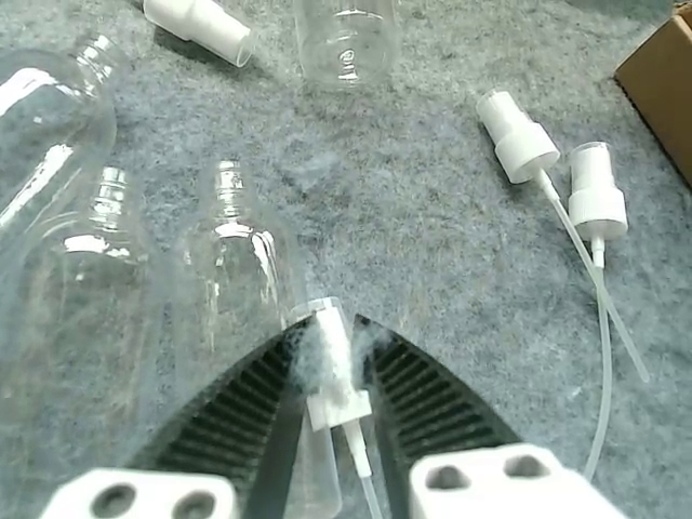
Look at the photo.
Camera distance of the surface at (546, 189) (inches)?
8.3in

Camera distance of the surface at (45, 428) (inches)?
5.8in

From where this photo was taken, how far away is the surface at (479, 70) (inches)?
9.8in

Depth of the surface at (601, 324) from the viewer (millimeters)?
205mm

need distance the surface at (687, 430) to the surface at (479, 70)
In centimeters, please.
18.8cm

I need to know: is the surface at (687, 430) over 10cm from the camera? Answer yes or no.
Yes

